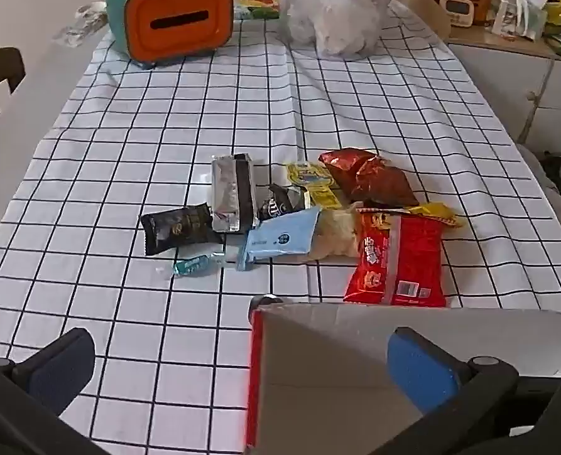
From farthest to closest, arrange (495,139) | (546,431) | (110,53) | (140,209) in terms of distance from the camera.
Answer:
(110,53)
(495,139)
(140,209)
(546,431)

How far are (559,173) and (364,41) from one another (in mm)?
645

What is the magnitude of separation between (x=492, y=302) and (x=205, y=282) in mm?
288

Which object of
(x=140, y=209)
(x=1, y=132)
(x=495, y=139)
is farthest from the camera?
(x=495, y=139)

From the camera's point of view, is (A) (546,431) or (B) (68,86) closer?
(A) (546,431)

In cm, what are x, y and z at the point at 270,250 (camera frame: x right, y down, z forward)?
(-0.9, 2.1, 43.2)

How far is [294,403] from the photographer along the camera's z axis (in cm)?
35.6

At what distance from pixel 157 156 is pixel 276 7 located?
52.3cm

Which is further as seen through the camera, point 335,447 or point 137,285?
point 137,285

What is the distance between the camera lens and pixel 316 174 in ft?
1.749

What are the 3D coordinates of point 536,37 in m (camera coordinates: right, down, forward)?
(0.612, -0.437, 0.920)

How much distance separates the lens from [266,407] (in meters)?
0.352

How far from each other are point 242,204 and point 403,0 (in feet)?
2.728

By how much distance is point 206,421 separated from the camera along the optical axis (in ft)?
1.124

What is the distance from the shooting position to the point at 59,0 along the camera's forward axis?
0.986 m

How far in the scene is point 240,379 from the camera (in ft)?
1.219

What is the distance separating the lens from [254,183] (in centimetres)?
54.1

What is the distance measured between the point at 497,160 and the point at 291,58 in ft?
1.243

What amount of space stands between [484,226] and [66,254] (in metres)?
0.465

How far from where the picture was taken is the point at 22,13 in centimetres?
99.4

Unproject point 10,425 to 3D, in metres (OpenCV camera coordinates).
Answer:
(-0.045, 0.034, 0.064)

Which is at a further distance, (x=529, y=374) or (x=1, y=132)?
(x=1, y=132)

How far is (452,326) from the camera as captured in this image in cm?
31.0
